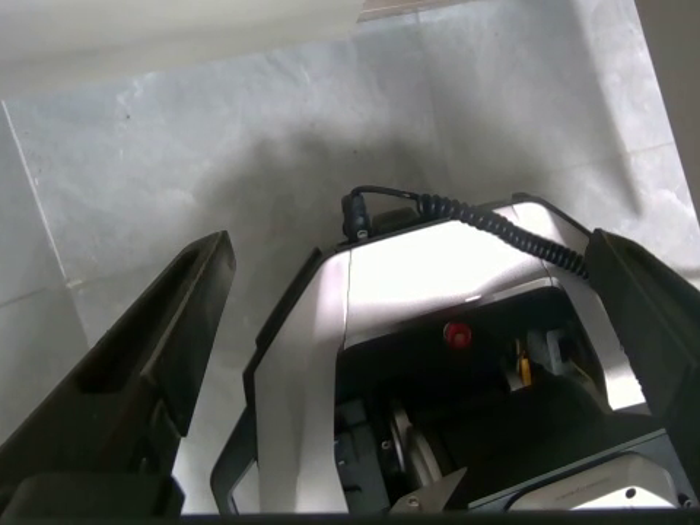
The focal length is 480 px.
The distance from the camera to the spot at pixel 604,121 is 0.718 m.
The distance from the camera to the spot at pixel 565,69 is 0.686 m.
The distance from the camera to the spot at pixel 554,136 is 0.711 m.
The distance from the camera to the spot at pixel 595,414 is 0.361 m.
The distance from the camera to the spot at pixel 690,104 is 0.584 m.
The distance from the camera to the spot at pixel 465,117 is 0.683 m.
